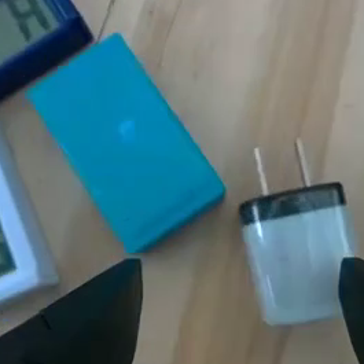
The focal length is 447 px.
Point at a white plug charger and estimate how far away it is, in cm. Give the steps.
Position in the image: (300, 255)
Opposite edges: (245, 243), (347, 222)
Size in the image = sqrt((347 - 245)**2 + (243 - 222)**2) = 104 px
Physical size ~ 2.8 cm
Depth = focal length * physical size / size in the image = 447 * 2.8 / 104 = 12.0 cm
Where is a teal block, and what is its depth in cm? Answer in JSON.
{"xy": [130, 140], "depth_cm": 13.4}
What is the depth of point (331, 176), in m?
0.146
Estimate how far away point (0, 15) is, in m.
0.145
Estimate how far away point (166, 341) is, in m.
0.140
